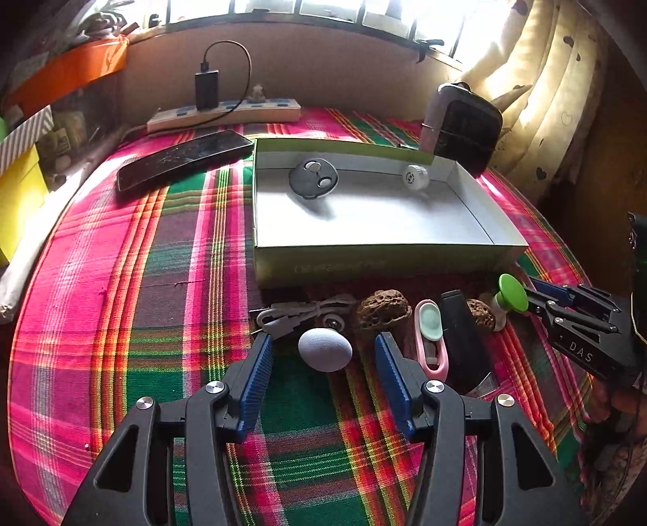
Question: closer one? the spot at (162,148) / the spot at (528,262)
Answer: Of the spot at (162,148) and the spot at (528,262), the shallower in depth is the spot at (528,262).

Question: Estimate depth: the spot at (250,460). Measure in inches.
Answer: The estimated depth of the spot at (250,460) from the camera is 3.5 inches.

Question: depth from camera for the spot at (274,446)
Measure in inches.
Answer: The photo places the spot at (274,446) at a depth of 3.7 inches.

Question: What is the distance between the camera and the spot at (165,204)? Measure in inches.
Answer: The spot at (165,204) lies at roughly 7.2 inches from the camera.

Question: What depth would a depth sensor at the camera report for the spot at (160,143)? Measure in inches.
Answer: The spot at (160,143) appears at a camera distance of 10.4 inches.

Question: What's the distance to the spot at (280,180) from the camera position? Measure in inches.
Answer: By my estimate, the spot at (280,180) is 8.6 inches from the camera.

